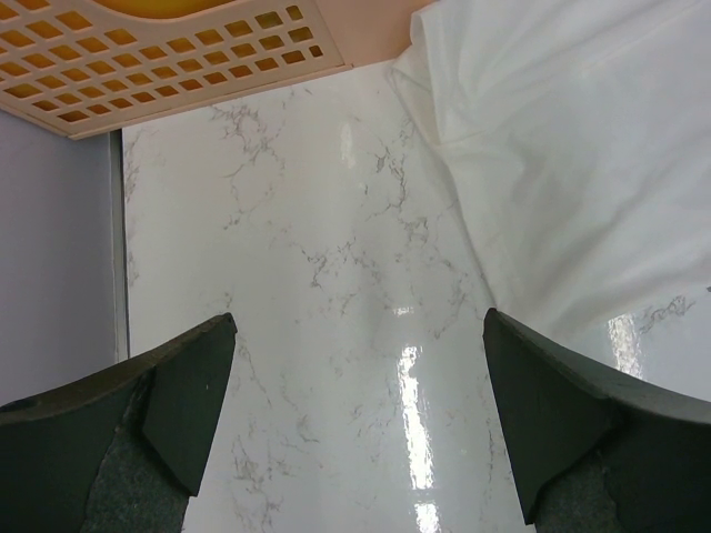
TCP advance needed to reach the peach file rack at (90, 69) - 21 cm
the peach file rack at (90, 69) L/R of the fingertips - Left
